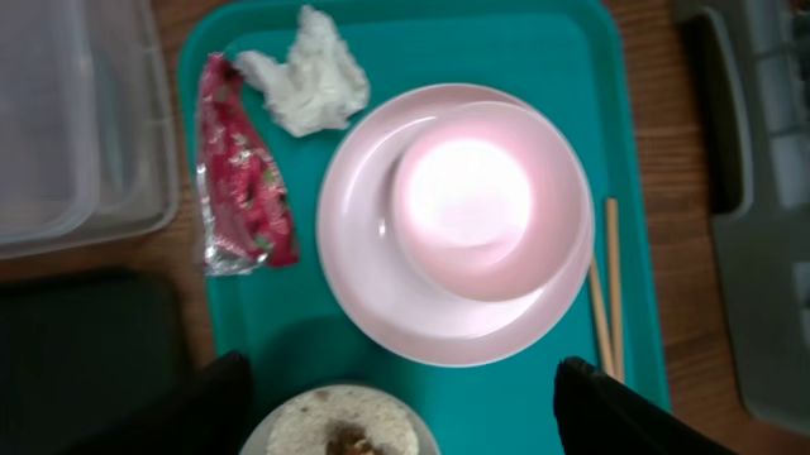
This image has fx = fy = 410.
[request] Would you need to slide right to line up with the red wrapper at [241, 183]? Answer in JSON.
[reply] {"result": false}
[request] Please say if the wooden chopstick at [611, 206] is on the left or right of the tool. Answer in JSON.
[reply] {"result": "right"}
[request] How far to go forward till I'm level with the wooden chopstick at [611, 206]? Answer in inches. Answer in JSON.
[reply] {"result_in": 8.2}
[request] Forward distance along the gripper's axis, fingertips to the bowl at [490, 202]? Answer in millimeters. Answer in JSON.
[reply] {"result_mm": 196}
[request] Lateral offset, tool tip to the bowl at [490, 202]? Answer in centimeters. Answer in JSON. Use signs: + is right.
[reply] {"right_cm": 5.9}
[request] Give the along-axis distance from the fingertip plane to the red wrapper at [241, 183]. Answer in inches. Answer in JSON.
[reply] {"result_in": 6.5}
